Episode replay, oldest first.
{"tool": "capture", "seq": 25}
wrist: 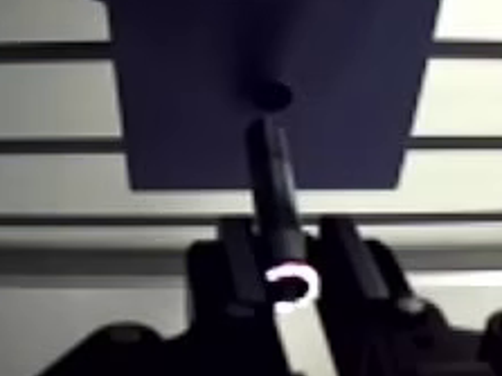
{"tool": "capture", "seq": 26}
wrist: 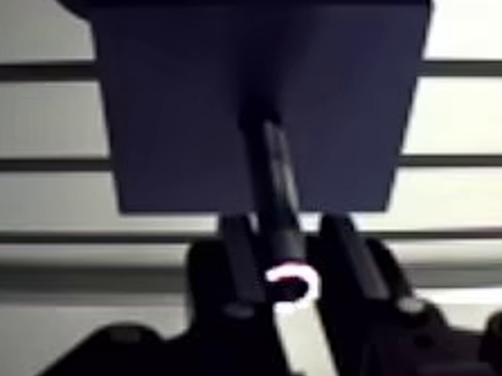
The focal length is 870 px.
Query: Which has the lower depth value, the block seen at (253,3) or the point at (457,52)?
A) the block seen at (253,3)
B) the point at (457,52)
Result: A)
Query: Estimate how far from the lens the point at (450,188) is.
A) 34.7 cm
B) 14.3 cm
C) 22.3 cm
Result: A)
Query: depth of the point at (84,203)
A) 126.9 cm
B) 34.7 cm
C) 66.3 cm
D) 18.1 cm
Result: B)
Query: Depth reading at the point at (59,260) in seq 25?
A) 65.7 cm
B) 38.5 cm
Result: B)
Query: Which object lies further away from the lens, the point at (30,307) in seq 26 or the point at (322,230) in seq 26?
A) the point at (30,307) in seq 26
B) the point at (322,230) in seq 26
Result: A)
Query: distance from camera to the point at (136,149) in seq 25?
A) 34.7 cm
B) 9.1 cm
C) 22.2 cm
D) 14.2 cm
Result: C)
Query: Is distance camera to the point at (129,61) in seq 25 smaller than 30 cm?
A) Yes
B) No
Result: A)
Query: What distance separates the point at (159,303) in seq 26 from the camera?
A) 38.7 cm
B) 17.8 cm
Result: A)
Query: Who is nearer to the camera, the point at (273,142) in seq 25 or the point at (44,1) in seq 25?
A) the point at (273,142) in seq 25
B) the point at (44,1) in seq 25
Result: A)
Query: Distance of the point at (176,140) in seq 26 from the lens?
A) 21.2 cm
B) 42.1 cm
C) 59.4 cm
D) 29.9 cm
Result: A)
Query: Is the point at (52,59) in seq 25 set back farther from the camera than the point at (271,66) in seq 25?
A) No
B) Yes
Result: B)
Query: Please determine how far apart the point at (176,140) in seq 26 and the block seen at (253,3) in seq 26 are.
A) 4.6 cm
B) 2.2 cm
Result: A)
